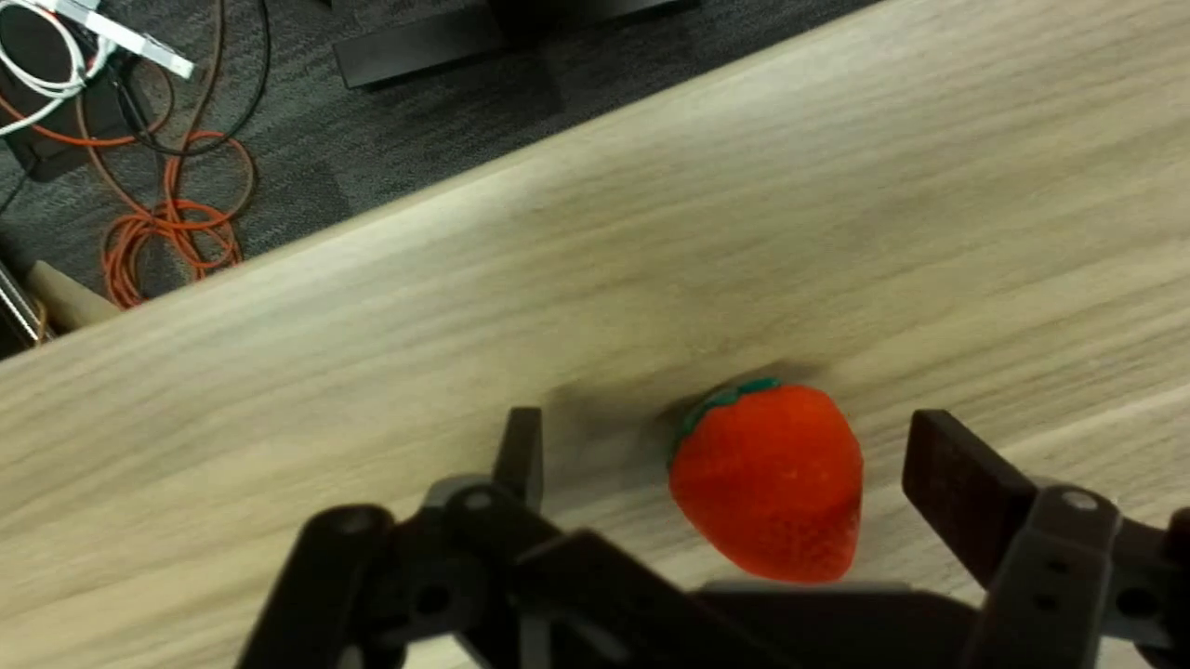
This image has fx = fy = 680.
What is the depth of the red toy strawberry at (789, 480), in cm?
15.1
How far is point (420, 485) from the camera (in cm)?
18.9
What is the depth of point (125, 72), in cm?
113.1
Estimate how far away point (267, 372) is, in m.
0.18
